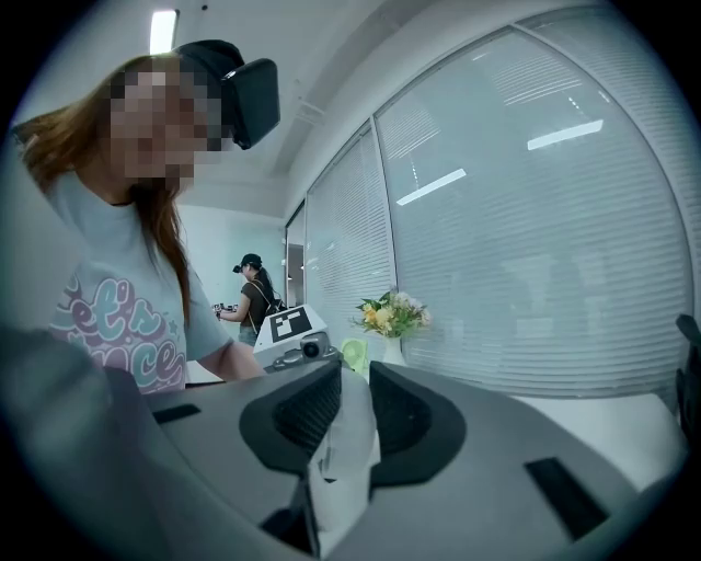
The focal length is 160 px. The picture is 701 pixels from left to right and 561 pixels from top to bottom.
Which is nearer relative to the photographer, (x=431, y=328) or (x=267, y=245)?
(x=431, y=328)

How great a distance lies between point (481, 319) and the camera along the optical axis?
0.456 meters

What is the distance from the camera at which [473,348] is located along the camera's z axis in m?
0.467

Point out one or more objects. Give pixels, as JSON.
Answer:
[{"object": "lid", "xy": [345, 472]}, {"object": "window blinds", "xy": [526, 275]}]

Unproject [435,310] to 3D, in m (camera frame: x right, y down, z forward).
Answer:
(0.316, 0.117, 0.594)

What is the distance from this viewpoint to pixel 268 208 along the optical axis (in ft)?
7.929

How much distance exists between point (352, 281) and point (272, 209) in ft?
7.432

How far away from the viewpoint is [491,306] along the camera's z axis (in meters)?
0.433

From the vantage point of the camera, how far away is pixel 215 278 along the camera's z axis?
1957 millimetres

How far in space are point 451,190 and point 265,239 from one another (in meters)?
2.531

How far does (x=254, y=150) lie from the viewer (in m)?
2.034

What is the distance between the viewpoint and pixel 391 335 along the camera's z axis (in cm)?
52.7

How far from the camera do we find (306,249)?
5.535 feet

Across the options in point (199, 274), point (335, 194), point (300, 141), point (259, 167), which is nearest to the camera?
point (335, 194)

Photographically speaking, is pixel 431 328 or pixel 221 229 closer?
pixel 431 328

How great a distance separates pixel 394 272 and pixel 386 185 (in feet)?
1.557

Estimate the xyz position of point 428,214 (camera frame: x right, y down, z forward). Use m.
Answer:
(0.309, -0.271, 0.618)

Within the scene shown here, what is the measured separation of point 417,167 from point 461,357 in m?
0.818
